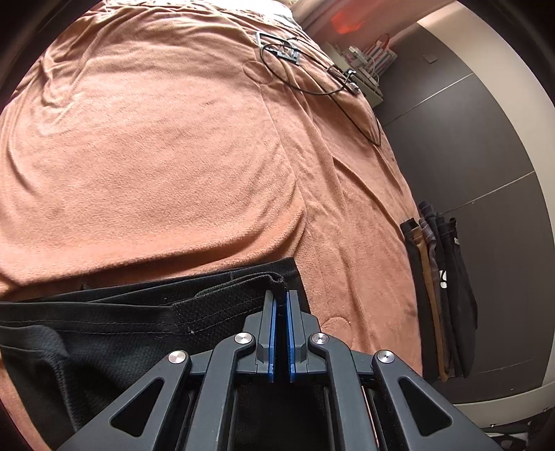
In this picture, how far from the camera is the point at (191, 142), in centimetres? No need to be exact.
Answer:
Close to 17 cm.
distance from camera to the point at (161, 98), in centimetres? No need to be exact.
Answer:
The camera is 17 cm from the point at (161, 98).
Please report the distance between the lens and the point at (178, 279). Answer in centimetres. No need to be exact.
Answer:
It's roughly 12 cm from the lens.
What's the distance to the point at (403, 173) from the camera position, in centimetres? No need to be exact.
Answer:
Roughly 119 cm.
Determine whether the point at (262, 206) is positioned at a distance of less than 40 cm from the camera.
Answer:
yes
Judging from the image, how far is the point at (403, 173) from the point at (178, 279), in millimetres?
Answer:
Close to 1466 mm.
